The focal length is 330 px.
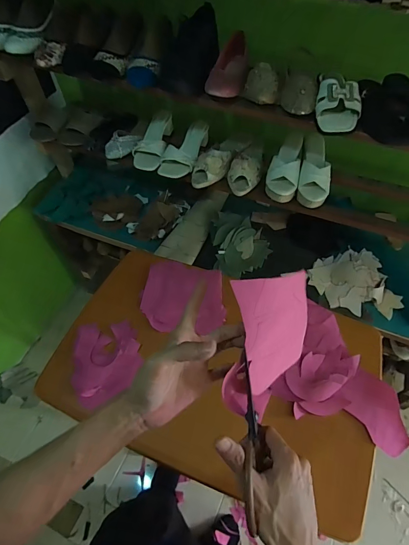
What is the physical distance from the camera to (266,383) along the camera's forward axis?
43.3cm

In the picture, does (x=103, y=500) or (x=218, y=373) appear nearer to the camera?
(x=218, y=373)

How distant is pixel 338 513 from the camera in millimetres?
636

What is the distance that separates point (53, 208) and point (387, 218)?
1.212 meters

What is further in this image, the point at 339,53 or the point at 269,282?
the point at 339,53

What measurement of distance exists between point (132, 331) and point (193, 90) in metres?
0.598

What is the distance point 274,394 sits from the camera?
736 millimetres

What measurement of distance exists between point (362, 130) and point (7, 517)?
0.823 meters

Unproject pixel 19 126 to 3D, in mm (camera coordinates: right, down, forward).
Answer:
(-619, -487, 1112)

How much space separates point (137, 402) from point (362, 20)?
97.1cm

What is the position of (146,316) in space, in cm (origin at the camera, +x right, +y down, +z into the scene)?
(-15.1, 11.5, 86.7)

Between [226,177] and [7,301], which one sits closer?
[226,177]

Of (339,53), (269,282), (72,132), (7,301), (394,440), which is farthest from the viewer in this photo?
(7,301)

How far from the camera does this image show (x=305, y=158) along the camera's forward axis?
925mm

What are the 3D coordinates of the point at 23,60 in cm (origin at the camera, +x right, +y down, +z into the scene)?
(-49.3, -57.7, 90.4)

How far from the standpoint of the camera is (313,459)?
2.249 feet

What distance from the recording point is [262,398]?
42.3cm

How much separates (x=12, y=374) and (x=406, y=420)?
1700 millimetres

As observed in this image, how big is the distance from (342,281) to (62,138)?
969 millimetres

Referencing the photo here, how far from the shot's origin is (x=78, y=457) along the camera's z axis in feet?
1.131

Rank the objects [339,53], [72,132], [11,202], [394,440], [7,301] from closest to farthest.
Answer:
[394,440] → [339,53] → [72,132] → [11,202] → [7,301]

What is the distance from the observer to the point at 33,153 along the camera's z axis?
1215mm

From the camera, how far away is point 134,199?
3.994 feet
